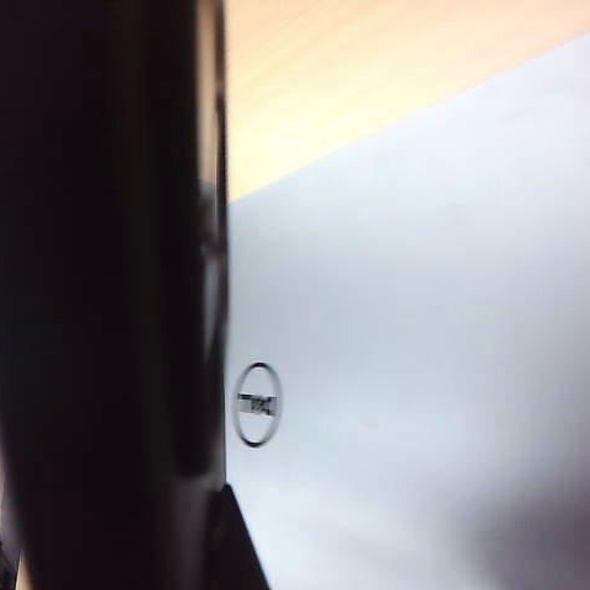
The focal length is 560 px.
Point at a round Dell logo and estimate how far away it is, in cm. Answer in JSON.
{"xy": [257, 408], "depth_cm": 26.8}
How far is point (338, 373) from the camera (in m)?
0.222
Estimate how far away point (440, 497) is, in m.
0.173
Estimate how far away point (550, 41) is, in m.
0.191
